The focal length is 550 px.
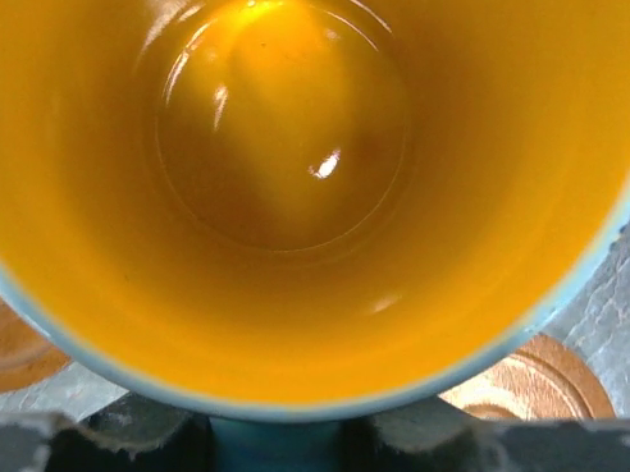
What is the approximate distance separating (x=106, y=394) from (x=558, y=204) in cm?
20.9

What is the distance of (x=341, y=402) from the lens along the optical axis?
67 mm

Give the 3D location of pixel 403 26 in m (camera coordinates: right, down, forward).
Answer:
(0.021, -0.050, 0.134)

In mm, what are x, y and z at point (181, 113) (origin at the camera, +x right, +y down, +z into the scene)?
(-36, -32, 145)

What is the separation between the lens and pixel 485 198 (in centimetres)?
9.7

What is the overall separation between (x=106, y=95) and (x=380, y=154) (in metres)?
0.070

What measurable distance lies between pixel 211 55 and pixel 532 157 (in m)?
0.091

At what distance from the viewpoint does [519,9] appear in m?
0.092

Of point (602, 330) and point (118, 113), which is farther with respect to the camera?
point (602, 330)

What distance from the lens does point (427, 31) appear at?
4.93 inches

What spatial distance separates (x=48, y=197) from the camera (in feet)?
0.272

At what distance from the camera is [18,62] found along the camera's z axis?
3.34 inches

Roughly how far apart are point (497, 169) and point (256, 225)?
71 mm

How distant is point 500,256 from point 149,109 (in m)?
0.095

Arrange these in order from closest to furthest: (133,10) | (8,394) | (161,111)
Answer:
(133,10)
(161,111)
(8,394)

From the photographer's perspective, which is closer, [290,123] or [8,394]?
[290,123]

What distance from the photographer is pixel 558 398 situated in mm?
223

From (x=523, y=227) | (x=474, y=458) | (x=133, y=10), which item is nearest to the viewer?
(x=474, y=458)

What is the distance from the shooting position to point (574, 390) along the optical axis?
223 mm

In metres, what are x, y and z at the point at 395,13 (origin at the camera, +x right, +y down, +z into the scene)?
(0.019, -0.053, 0.135)

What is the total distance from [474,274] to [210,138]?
3.45 inches

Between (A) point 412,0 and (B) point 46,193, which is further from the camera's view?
(A) point 412,0

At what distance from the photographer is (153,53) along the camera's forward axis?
0.133 meters
